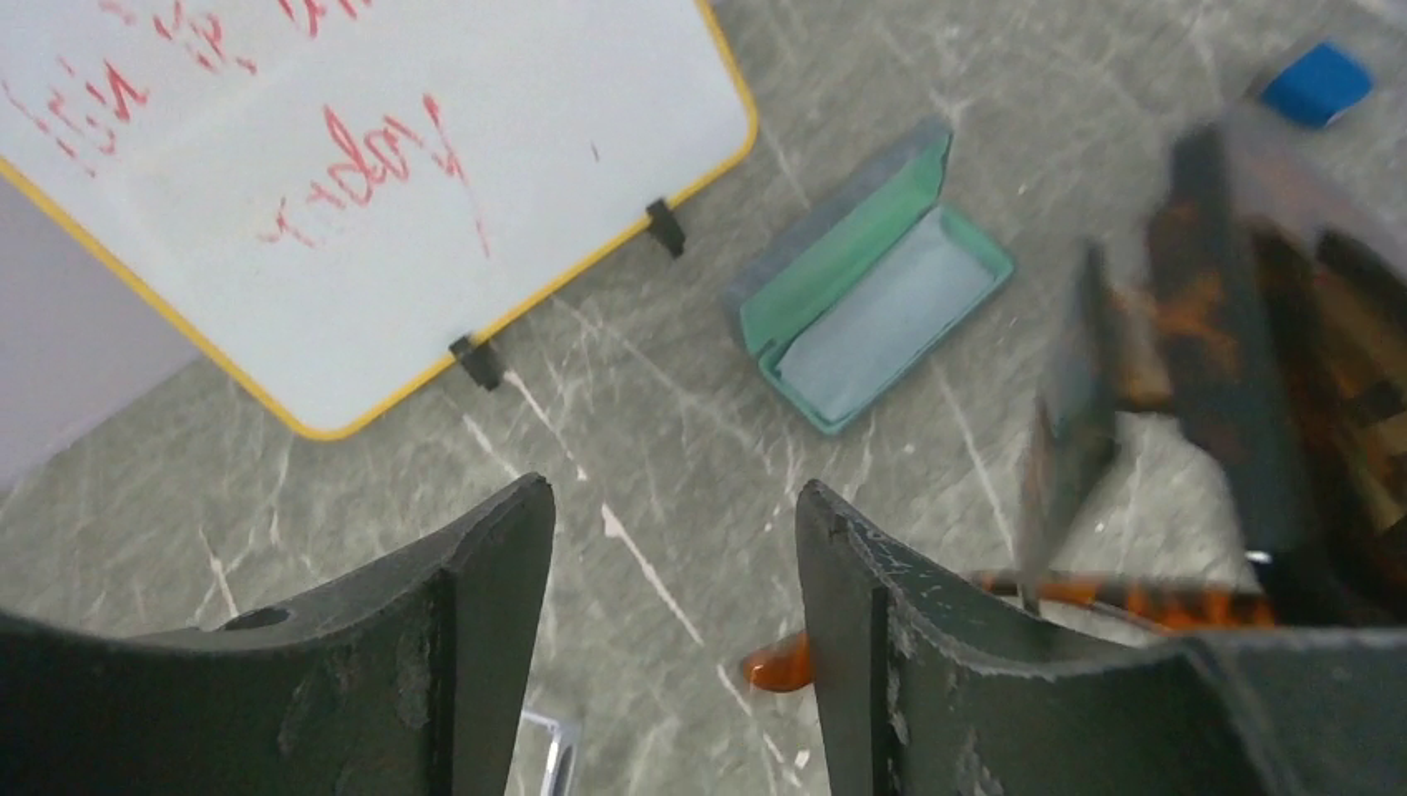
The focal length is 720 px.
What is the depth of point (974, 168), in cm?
47.2
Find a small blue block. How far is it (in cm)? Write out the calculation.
Pixel: (1321, 87)
Endpoints: (1296, 60), (1336, 114)
Apparent size = sqrt((1336 - 1296)^2 + (114 - 60)^2) = 67 px
Real size ≈ 4.2 cm
Distance from the camera = focal length * real size / apparent size = 720 * 4.2 / 67 = 45.1 cm
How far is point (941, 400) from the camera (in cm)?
42.2
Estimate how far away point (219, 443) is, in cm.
48.1
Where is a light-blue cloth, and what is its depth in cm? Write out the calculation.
Pixel: (925, 282)
Endpoints: (803, 398), (961, 249)
Apparent size = sqrt((961 - 803)^2 + (398 - 249)^2) = 217 px
Real size ≈ 13.9 cm
Distance from the camera = focal length * real size / apparent size = 720 * 13.9 / 217 = 46.1 cm
